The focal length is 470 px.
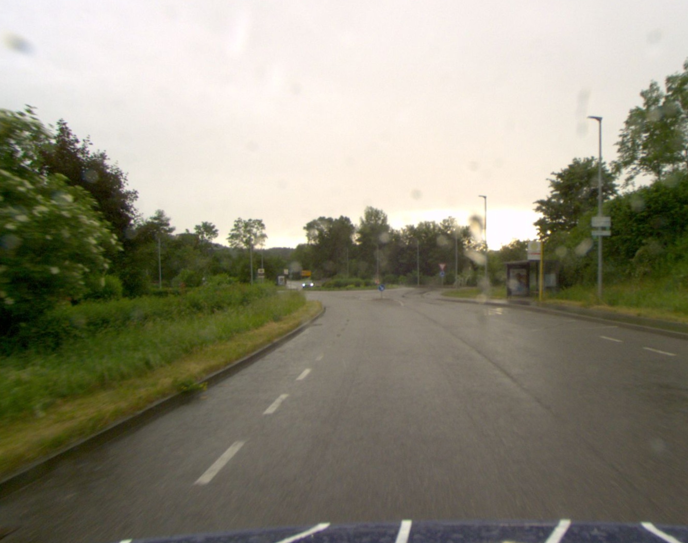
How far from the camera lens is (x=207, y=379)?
8.20 meters

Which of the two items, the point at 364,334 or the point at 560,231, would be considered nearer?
the point at 364,334

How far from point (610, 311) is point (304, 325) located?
1167 centimetres

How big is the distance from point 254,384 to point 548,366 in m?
5.14

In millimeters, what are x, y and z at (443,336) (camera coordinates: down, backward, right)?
(1867, -13128, 2971)

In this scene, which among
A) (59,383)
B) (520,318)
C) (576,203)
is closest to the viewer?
(59,383)

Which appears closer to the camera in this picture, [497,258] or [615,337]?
[615,337]

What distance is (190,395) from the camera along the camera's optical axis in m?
7.04

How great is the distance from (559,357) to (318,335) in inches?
336

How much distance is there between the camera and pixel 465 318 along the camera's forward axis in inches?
725

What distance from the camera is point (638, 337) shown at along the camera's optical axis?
35.2 ft

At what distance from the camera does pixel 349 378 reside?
8250mm

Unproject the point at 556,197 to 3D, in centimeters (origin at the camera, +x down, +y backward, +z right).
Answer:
(-587, -3562, 1723)

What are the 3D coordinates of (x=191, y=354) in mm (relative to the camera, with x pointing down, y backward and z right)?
(1730, -10132, -3005)

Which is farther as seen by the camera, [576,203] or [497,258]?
[497,258]

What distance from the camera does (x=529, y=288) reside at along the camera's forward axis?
30344mm

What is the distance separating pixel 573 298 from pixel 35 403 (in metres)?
23.0

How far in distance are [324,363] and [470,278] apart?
67936 millimetres

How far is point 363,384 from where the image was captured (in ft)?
25.2

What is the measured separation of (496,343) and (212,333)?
22.8 ft

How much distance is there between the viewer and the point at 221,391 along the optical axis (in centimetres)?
785

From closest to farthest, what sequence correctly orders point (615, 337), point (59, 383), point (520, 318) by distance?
point (59, 383) → point (615, 337) → point (520, 318)

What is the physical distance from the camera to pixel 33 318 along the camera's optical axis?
8825 millimetres
